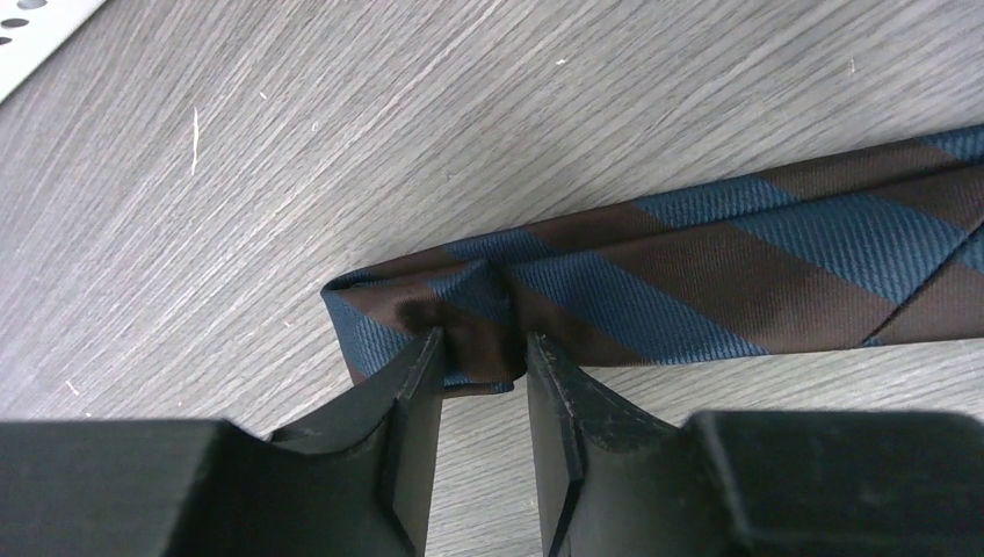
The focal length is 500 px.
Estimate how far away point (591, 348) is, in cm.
14.2
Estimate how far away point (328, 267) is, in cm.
18.3
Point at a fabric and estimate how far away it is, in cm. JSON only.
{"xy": [811, 255], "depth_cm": 11.2}
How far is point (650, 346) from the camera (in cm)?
13.4
